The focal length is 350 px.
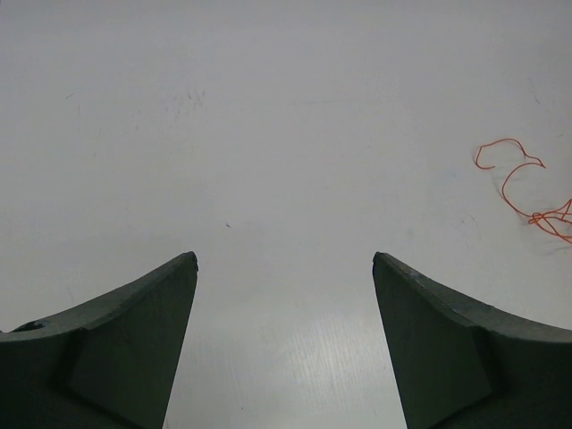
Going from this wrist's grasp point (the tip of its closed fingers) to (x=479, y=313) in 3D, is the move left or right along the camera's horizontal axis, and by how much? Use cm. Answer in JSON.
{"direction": "right", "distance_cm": 4.7}

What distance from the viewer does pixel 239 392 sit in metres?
0.352

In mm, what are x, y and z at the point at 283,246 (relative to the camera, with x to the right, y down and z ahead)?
(-6, 31, 416)

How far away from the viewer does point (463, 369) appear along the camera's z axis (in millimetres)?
74

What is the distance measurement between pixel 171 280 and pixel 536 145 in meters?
0.593

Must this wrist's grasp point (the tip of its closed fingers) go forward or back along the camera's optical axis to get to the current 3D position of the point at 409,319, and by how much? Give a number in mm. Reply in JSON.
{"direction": "back", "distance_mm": 44}

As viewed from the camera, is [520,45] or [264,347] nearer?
[264,347]

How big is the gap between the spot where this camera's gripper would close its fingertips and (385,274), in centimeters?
4.2

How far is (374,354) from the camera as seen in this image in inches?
14.96

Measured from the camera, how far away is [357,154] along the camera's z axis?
1.570ft

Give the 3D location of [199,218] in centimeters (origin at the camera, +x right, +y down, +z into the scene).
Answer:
(-10.6, -0.2, 41.8)

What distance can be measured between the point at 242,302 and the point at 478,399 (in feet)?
1.096

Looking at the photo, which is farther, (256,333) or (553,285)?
(553,285)

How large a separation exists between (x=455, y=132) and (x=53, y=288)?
0.555 m

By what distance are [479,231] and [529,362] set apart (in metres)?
0.453

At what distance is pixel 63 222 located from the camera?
400 mm

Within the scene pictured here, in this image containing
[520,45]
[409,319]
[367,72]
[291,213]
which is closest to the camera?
[409,319]

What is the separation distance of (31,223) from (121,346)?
40.2 centimetres

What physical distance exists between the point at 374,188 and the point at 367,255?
94 millimetres

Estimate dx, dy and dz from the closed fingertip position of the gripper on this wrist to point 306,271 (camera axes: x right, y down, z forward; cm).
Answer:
(2.2, 4.2, 25.8)

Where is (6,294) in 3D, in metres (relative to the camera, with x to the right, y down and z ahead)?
(-0.296, 0.078, 0.364)

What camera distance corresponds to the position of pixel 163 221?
412mm

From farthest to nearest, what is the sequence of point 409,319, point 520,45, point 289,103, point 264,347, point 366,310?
point 520,45
point 289,103
point 366,310
point 264,347
point 409,319

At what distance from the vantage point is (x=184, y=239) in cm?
40.6

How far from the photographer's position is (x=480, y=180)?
484 mm

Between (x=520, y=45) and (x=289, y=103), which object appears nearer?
(x=289, y=103)

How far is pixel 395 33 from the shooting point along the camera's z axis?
0.581 m
